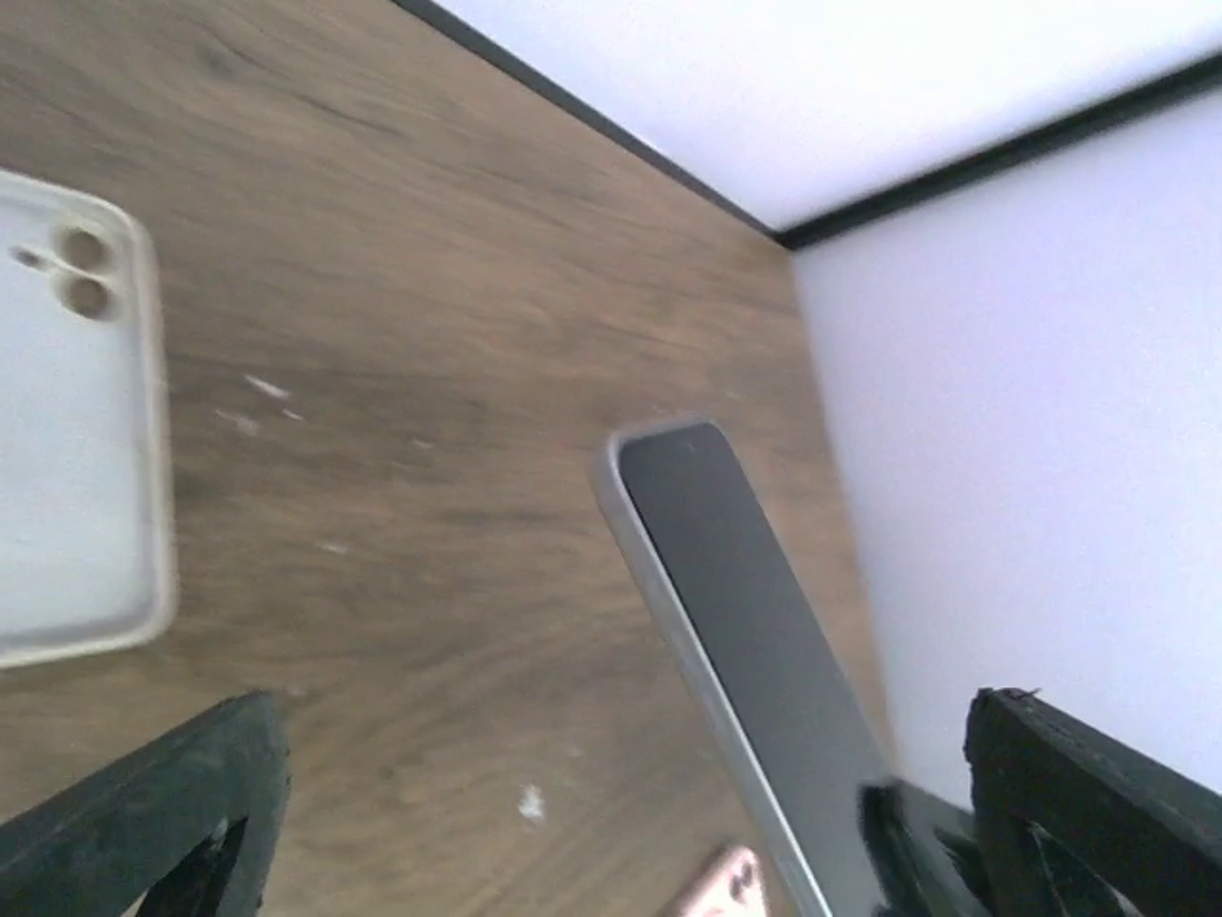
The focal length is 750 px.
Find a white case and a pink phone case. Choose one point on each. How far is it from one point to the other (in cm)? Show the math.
White case: at (86, 520), depth ≈ 23.6 cm
Pink phone case: at (732, 887), depth ≈ 48.6 cm
Gap across the image ≈ 35.6 cm
Depth gap = 48.6 − 23.6 = 25.0 cm
Straight-line distance = √(gap across the image² + depth gap²) = √(35.6² + 25.0²) = 43.5 cm
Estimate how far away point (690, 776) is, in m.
0.499
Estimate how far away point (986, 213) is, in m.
0.866
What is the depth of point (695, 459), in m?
0.191
